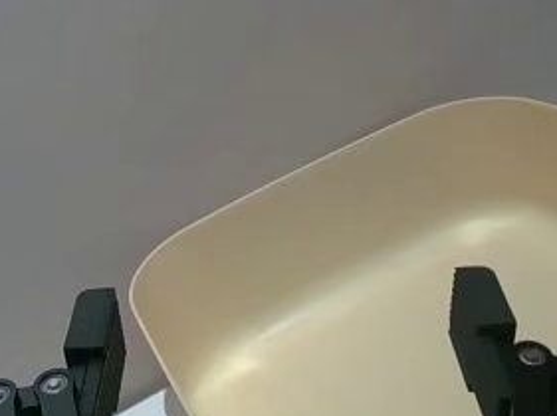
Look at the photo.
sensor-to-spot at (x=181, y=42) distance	0.352 metres
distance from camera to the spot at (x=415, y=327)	0.394 metres
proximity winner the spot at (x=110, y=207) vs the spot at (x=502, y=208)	the spot at (x=110, y=207)
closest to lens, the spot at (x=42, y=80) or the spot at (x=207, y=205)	the spot at (x=42, y=80)
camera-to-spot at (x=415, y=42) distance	0.427 metres
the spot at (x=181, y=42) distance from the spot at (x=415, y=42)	0.142 metres
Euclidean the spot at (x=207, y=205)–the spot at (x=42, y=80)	0.107 metres
